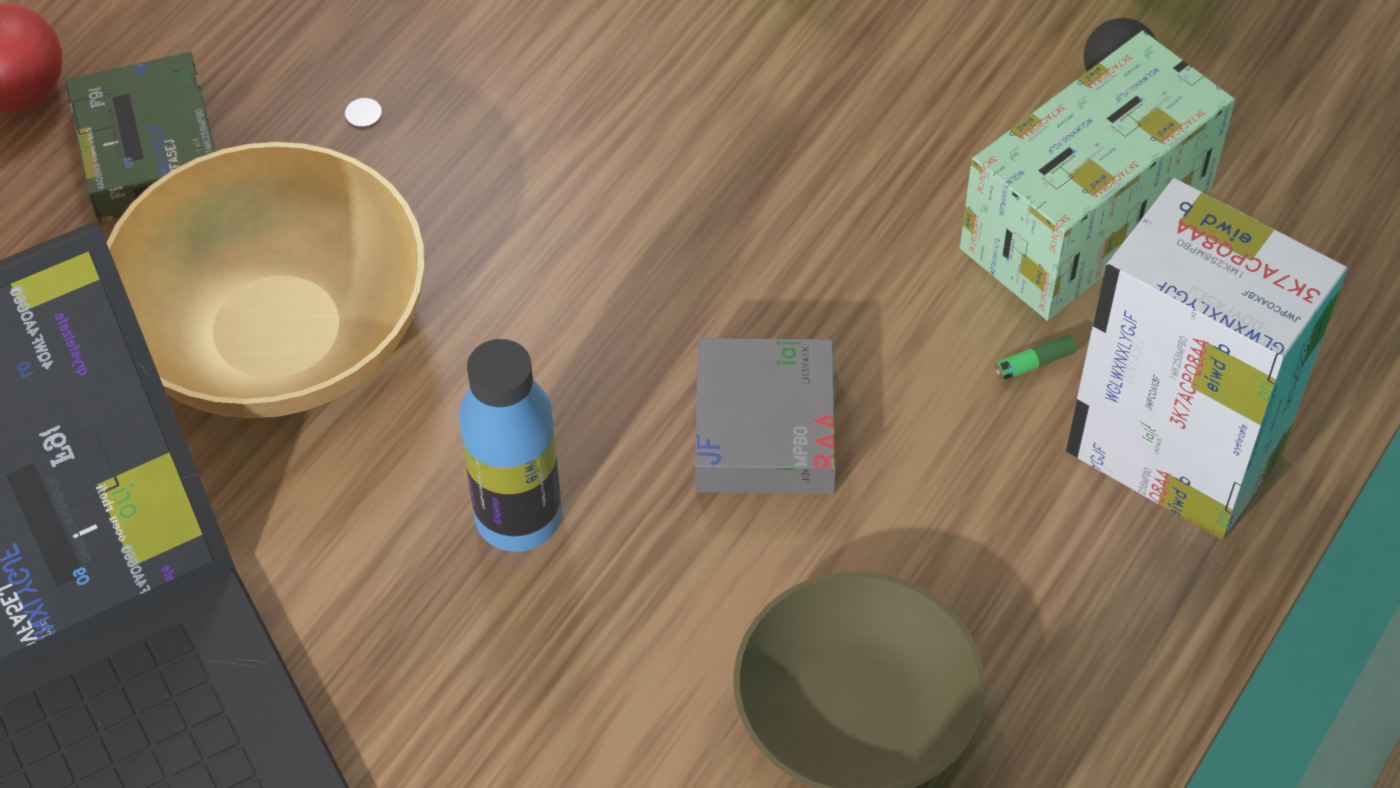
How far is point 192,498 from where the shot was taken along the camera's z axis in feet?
3.96

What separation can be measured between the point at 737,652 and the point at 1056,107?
13.59 inches

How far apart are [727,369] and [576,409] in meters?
0.08

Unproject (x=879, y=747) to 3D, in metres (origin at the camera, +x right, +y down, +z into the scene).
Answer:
(0.086, 0.169, 1.188)

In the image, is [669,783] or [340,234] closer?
[669,783]

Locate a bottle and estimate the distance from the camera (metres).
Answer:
(509, 448), 1.176 metres

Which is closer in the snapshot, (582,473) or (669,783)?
(669,783)

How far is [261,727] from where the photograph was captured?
3.896ft

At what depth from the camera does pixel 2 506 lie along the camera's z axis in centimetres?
115.9

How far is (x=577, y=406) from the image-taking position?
1303 millimetres

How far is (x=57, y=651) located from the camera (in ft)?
3.97

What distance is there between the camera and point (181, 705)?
3.918 ft

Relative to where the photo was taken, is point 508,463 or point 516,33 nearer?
point 508,463

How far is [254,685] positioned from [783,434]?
0.953ft

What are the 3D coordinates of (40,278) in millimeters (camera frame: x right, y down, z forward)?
(-295, -52, 1112)

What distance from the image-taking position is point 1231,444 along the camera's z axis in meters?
1.19

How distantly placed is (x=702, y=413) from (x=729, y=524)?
0.191 ft

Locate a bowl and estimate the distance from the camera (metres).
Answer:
[859, 682], 1.208 metres

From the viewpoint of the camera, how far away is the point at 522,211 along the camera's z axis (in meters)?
1.38
